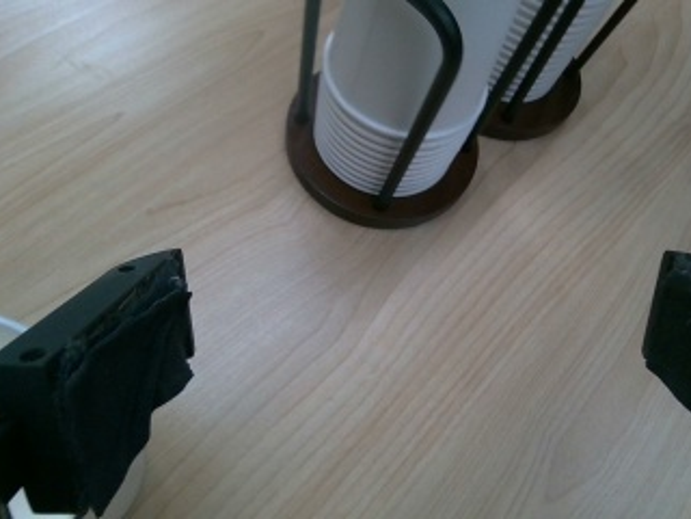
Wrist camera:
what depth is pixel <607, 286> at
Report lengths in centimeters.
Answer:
It's roughly 24.9 cm from the lens.
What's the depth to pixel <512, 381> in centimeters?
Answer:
About 22.1 cm from the camera.
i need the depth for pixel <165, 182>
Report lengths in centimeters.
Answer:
Looks like 23.9 cm.
